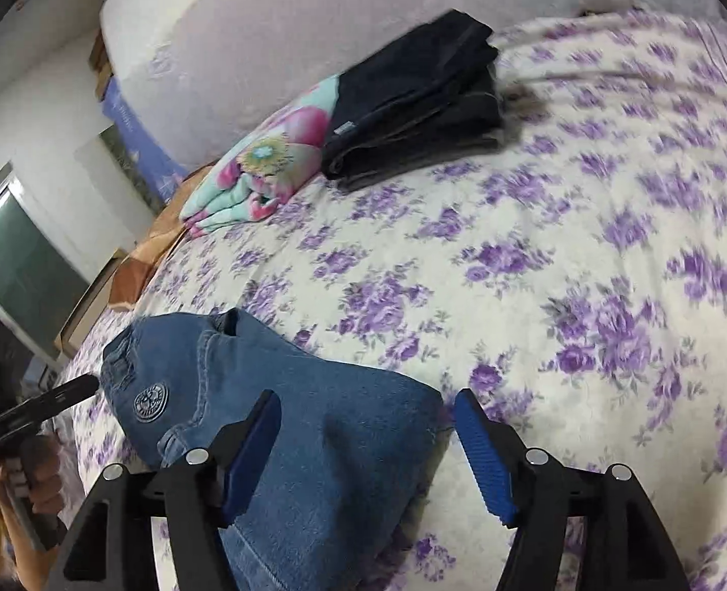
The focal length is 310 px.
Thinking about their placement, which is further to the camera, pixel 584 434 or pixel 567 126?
pixel 567 126

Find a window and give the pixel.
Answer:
(15, 268)

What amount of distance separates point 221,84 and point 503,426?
3.440 ft

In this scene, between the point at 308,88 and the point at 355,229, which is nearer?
the point at 355,229

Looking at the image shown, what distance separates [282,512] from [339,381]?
7.2 centimetres

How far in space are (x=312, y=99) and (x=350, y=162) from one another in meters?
0.295

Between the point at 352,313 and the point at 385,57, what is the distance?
1.164 feet

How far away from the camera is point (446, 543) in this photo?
0.101 meters

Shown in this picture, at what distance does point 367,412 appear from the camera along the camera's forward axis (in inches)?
5.36

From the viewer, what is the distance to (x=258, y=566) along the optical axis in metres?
0.096

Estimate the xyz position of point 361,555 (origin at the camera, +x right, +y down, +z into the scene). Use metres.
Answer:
(-0.001, 0.110, 0.100)

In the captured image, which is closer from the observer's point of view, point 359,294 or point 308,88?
point 359,294

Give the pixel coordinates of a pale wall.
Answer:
(265,28)

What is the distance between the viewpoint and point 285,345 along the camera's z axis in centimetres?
23.5

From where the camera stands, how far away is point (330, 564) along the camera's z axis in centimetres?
9.4

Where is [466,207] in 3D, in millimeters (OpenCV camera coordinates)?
(90, -78, 260)

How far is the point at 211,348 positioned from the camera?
0.762 ft

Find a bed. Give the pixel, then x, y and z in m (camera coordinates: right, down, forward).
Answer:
(596,232), at (0.162, -0.047, 0.172)

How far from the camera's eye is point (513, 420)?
128mm

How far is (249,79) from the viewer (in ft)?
2.300
